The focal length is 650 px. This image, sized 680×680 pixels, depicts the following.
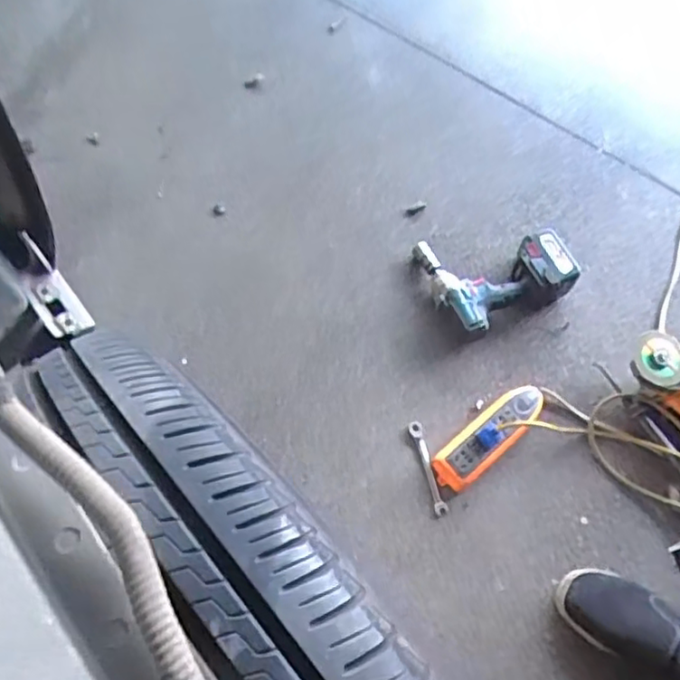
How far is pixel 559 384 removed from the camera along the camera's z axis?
1.133 m

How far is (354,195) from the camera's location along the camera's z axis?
1250mm

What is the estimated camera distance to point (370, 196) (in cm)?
125.0

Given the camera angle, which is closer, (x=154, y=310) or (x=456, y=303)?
(x=456, y=303)

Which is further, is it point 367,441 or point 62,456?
point 367,441

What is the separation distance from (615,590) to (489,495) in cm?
22.4

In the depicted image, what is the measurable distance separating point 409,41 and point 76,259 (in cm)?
88.6

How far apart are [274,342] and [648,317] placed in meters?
0.694

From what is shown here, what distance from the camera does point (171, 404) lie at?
0.434 m

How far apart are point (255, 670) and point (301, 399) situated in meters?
0.772

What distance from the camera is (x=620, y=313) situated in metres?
1.204

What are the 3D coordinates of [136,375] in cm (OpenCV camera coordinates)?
(-14.6, 2.6, 46.3)

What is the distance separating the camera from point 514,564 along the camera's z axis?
101.8 centimetres

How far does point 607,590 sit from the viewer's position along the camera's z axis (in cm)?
96.3

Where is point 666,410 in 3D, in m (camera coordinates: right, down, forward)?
(0.554, 0.120, 1.093)

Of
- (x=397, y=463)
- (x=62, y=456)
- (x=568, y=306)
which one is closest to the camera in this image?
(x=62, y=456)

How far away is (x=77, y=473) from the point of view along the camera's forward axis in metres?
0.192

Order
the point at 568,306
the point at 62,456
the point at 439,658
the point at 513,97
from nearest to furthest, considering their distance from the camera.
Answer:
the point at 62,456
the point at 439,658
the point at 568,306
the point at 513,97

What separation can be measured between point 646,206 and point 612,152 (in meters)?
0.146

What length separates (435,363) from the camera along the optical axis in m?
1.141

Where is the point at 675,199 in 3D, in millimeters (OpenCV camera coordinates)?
(687, -288, 1320)

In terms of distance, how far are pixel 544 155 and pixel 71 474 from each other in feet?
4.304

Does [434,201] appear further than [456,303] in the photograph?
Yes
